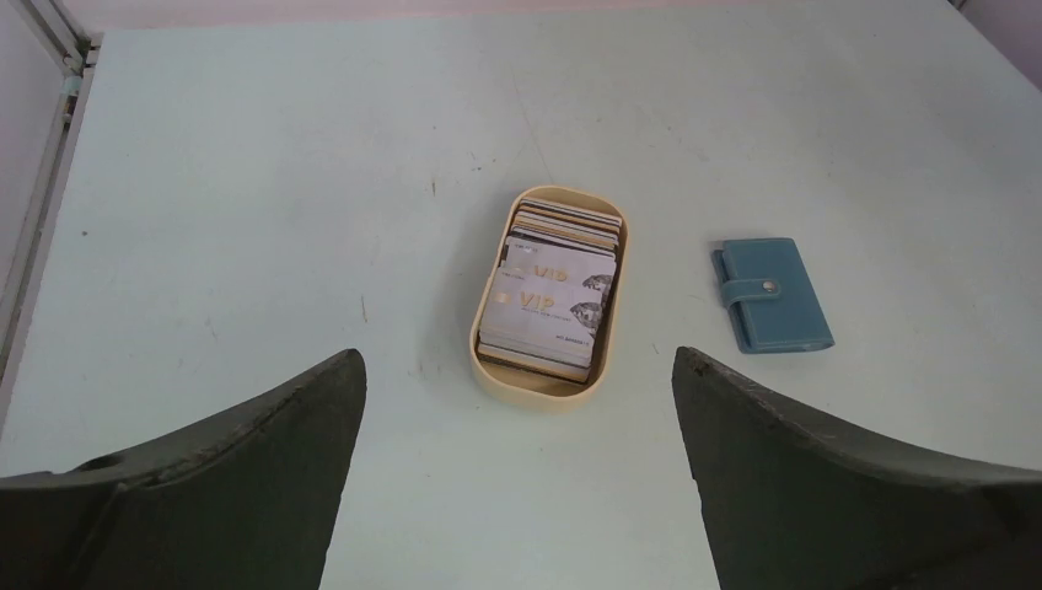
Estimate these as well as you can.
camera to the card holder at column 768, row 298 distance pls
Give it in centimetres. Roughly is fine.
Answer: 44 centimetres
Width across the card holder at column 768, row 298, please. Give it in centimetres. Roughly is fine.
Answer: 8 centimetres
